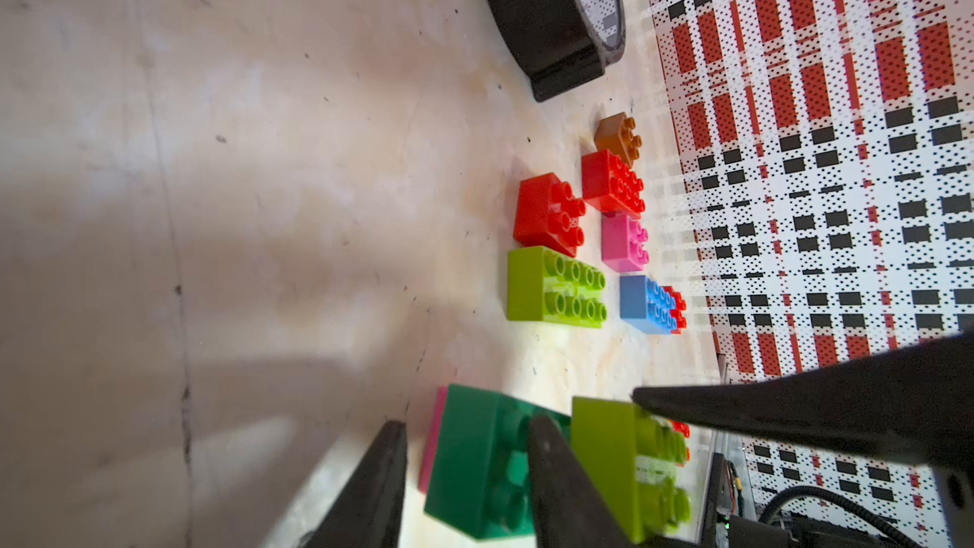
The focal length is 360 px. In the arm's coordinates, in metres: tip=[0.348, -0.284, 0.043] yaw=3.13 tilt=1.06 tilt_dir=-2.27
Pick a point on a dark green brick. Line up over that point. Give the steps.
Dark green brick: pixel (473, 472)
Spot straight below the gripper: (464, 437)
Error right in the image ≈ 0.000 m
Error up in the image ≈ -0.007 m
Image right, in the arm's axes = (cos(yaw), sin(yaw)) = (cos(3.13), sin(3.13)) = (-1.000, 0.012)
Image up, in the arm's axes = (-sin(yaw), cos(yaw)) = (-0.012, -1.000)
Move = error right * image right + error up * image up = 0.000 * (-1.000, 0.012) + (-0.007) * (-0.012, -1.000) = (0.000, 0.007) m
Target = tip + move = (0.348, -0.284) + (0.000, 0.007) = (0.348, -0.277) m
Distance to move = sqrt(0.000^2 + 0.007^2) = 0.007 m
Lined up before the move (within 0.02 m)? 0.007 < 0.02, so yes
